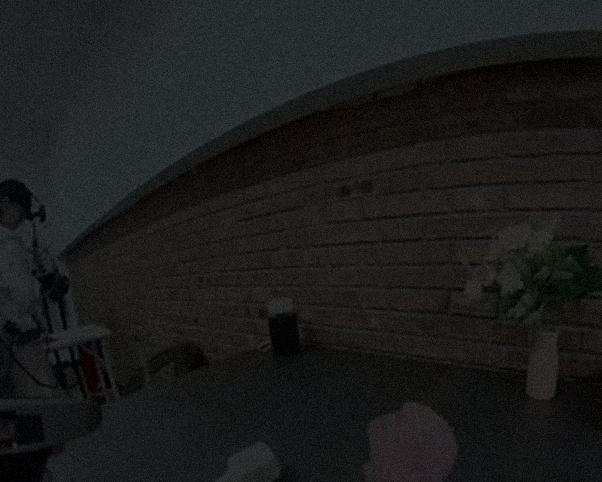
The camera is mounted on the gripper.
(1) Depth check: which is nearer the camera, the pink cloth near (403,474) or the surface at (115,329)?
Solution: The pink cloth near (403,474)
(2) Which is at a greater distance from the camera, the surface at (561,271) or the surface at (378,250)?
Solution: The surface at (378,250)
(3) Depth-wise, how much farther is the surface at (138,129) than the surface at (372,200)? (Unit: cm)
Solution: 73.8cm
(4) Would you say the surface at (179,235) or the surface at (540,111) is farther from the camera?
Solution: The surface at (179,235)
